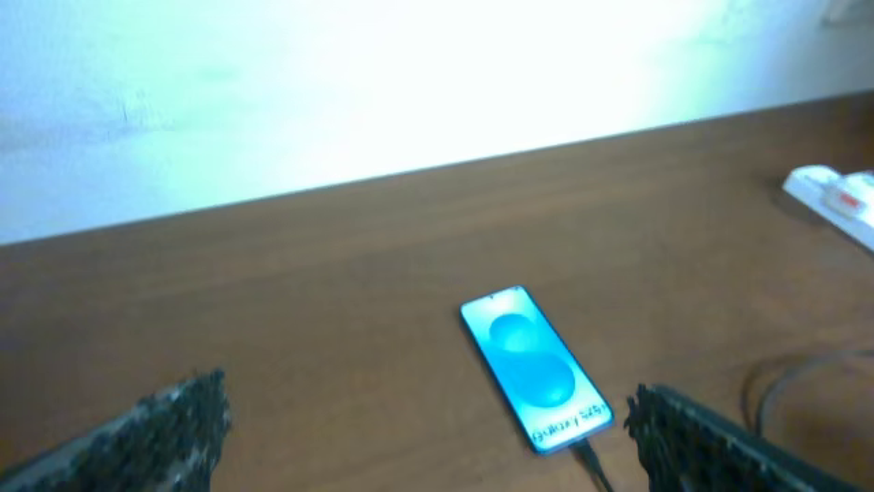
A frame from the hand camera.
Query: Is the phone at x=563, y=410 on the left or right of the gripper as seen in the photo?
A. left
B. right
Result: B
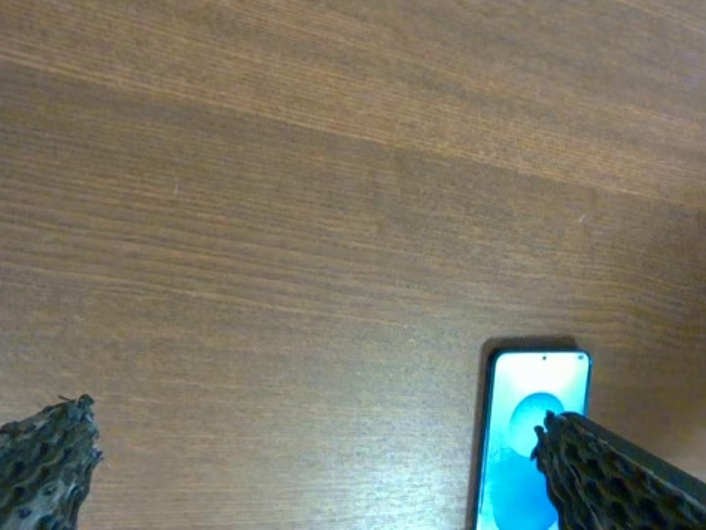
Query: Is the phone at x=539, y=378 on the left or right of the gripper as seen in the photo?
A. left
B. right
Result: B
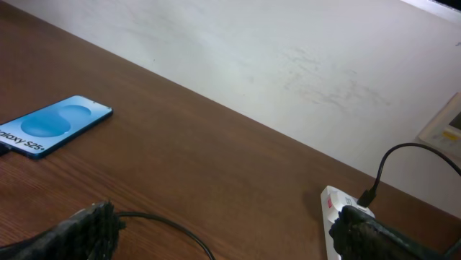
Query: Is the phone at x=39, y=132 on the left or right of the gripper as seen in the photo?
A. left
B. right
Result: A
